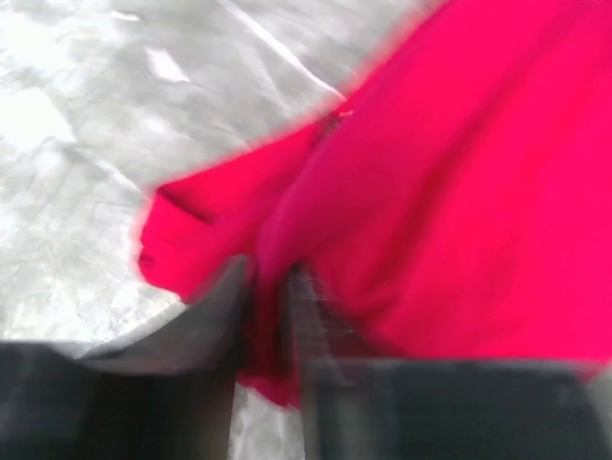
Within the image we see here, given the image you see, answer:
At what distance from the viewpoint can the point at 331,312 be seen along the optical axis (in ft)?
0.331

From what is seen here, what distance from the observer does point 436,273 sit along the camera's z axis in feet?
0.660

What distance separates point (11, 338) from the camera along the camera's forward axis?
0.669 feet

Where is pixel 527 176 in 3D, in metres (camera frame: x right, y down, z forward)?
(0.101, -0.025, 0.214)

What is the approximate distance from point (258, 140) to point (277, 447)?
0.143 meters

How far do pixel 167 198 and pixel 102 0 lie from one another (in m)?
0.104

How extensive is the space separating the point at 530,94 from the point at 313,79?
10.0 cm

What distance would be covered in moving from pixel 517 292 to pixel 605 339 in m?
0.054

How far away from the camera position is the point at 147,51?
22.0 centimetres

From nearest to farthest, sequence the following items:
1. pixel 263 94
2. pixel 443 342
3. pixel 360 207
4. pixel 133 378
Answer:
pixel 133 378, pixel 360 207, pixel 443 342, pixel 263 94

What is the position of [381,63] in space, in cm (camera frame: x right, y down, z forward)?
(3.8, -8.4, 23.5)

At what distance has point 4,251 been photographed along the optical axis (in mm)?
206

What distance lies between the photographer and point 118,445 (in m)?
0.060

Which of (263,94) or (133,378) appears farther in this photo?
(263,94)

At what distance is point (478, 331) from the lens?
0.671 feet

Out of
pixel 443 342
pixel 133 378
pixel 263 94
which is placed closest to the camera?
pixel 133 378

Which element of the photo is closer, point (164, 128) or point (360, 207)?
point (360, 207)

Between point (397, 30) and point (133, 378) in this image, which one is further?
point (397, 30)

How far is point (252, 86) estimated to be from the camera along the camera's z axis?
0.741ft

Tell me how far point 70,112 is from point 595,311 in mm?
261

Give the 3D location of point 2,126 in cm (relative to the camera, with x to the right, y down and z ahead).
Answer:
(-14.2, -4.8, 20.9)

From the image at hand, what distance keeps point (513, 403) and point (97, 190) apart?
0.703ft

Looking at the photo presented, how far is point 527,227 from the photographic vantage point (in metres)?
0.215
